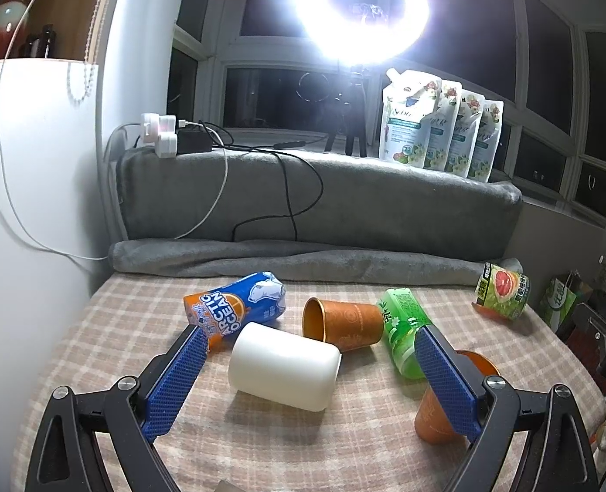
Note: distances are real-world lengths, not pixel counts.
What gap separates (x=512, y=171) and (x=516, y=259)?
3.562 ft

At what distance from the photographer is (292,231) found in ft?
1.508

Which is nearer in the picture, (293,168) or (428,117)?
(293,168)

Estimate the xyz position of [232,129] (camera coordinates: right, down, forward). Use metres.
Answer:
(-0.326, -0.535, 1.116)

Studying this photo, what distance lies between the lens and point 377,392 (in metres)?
0.259

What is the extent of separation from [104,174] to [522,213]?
89.1cm

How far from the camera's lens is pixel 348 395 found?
10.09 inches

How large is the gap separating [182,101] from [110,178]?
720 millimetres

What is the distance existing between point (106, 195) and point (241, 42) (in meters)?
0.911

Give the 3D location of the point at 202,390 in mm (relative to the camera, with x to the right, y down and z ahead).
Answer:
(-109, 152, 241)

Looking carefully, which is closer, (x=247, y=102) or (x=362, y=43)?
(x=362, y=43)

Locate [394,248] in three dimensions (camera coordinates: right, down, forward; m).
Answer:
(0.171, 0.004, 0.484)

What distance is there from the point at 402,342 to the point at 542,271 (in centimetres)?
63.3

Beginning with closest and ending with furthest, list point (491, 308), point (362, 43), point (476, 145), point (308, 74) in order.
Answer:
point (491, 308), point (362, 43), point (476, 145), point (308, 74)

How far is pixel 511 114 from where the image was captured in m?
1.014

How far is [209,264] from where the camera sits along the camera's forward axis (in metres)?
0.429

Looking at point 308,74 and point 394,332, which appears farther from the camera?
point 308,74

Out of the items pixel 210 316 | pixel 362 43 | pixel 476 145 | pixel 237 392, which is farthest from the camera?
pixel 476 145

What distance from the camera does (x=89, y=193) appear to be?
377 mm

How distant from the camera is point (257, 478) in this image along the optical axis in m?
0.161

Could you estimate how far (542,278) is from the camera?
1.805 feet

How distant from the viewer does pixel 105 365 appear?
0.237 meters

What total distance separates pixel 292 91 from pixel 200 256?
949 millimetres
